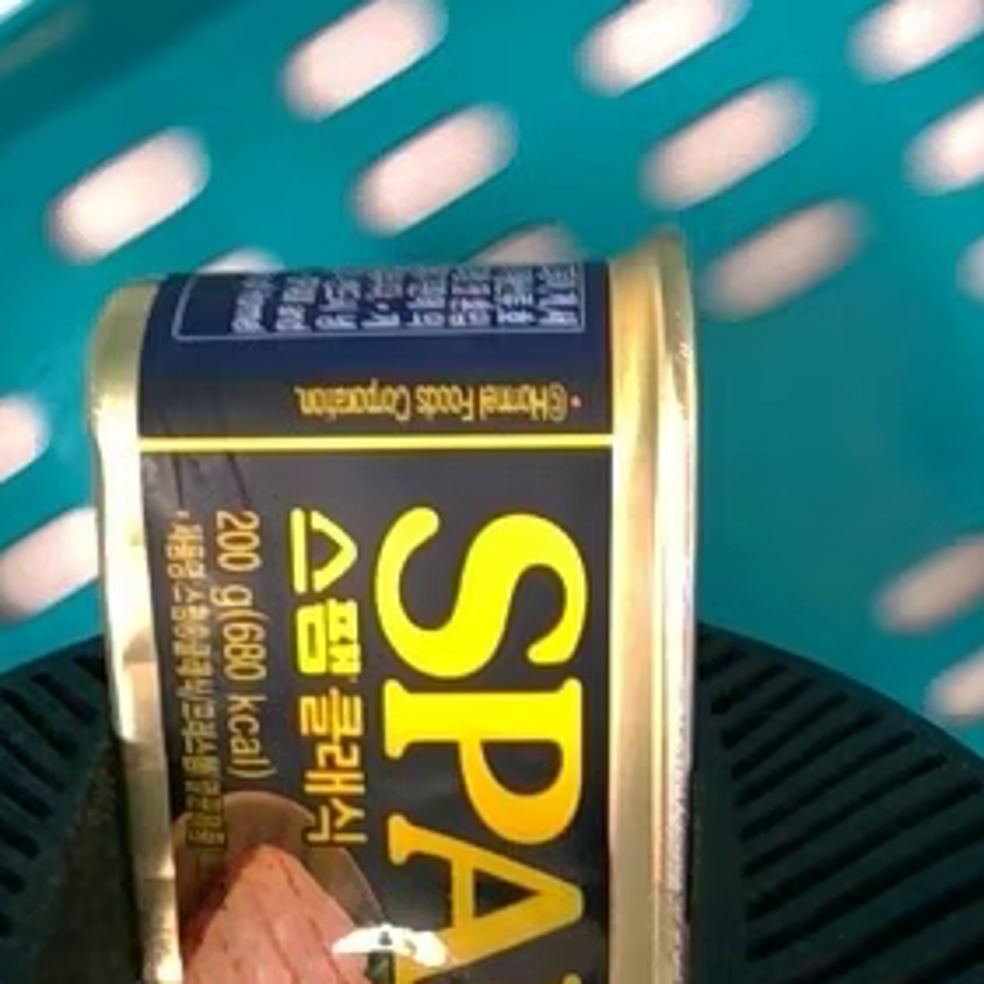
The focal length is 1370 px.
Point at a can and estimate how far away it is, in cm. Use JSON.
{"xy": [393, 492], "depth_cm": 10.9}
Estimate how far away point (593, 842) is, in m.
0.113
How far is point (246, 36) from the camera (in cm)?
18.3
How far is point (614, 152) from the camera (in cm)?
19.2
